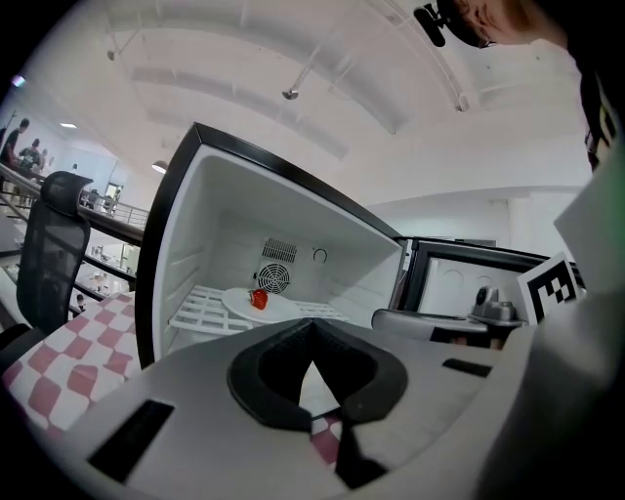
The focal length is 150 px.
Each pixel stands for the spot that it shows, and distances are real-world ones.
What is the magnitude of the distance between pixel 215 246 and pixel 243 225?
80mm

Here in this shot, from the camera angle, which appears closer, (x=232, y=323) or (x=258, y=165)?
(x=258, y=165)

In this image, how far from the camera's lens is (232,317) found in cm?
20.4

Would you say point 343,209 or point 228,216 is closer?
point 343,209

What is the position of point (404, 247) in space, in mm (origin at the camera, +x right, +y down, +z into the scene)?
(198, -3, 284)

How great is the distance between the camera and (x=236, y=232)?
312 mm

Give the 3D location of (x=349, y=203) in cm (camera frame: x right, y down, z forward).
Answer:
(5.1, -6.3, 19.6)

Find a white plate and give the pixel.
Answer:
(276, 309)

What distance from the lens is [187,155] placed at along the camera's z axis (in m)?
0.100

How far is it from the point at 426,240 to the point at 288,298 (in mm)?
354

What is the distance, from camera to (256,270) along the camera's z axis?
340mm

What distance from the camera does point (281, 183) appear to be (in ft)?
0.490

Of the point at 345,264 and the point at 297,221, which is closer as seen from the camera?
the point at 297,221

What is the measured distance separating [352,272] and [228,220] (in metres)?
0.328

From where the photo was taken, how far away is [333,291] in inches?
16.31

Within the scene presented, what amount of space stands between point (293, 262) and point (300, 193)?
0.248m

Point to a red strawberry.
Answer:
(259,299)

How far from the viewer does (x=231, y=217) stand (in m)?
0.303

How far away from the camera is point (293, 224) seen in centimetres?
30.0
